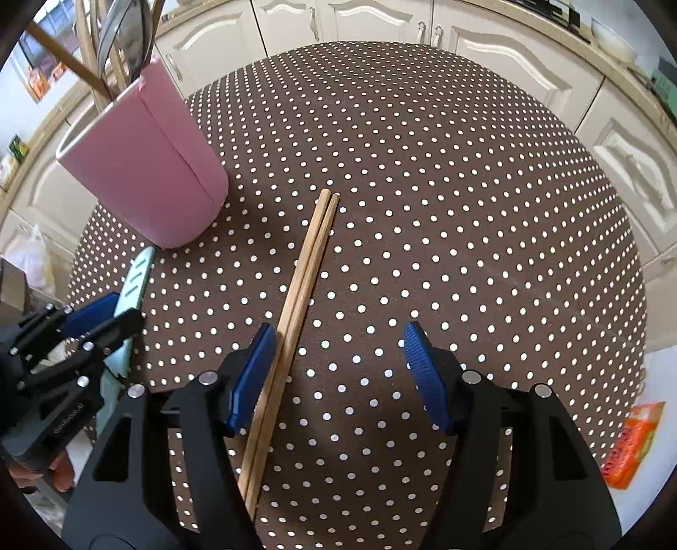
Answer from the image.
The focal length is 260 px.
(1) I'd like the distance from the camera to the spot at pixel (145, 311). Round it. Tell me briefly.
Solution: 5 in.
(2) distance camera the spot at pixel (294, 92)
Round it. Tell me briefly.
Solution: The depth is 7 in.
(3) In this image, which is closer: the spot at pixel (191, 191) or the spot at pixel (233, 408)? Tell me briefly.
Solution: That's the spot at pixel (233, 408).
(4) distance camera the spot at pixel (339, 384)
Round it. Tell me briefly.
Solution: Maybe 4 in.
